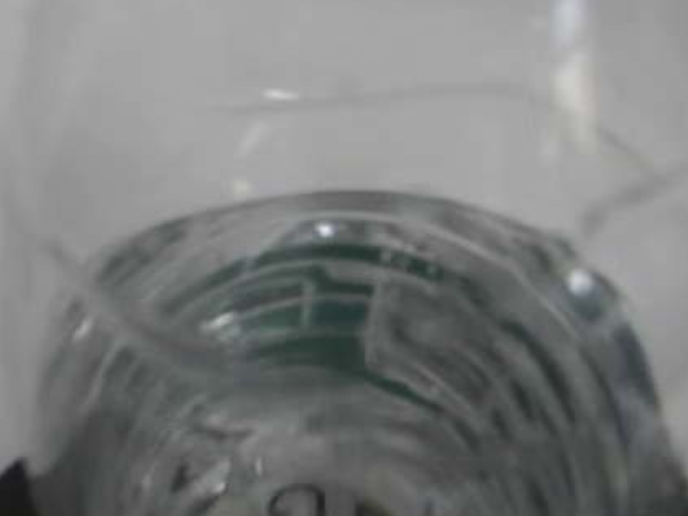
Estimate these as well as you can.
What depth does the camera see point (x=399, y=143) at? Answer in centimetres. 26.6 centimetres.
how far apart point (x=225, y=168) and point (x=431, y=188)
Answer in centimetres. 6.4 centimetres.
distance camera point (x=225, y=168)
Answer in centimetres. 25.1 centimetres.
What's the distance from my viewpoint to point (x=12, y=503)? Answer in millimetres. 85 millimetres.
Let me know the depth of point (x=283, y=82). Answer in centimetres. 28.9 centimetres.
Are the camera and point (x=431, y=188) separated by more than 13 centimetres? Yes.
